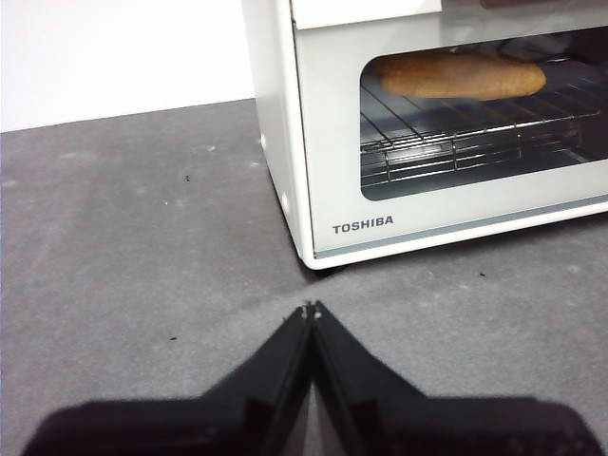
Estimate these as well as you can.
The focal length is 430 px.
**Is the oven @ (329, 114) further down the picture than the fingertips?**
no

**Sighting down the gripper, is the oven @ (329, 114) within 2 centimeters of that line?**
no

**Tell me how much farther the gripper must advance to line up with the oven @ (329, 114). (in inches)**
5.3 inches

